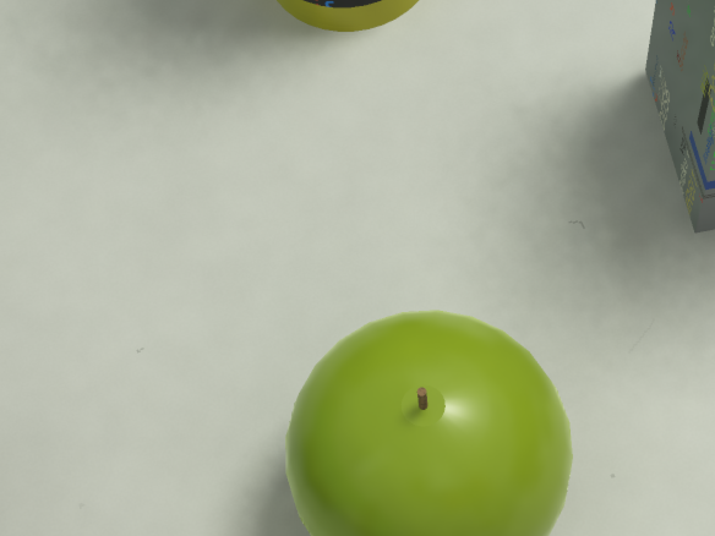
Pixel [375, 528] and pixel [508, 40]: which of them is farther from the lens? Pixel [508, 40].
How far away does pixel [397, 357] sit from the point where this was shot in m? 0.45 m.
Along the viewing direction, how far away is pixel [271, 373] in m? 0.53 m.
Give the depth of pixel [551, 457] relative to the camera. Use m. 0.45 m.
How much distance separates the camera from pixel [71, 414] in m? 0.53 m.
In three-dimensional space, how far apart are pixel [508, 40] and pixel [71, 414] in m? 0.20 m.
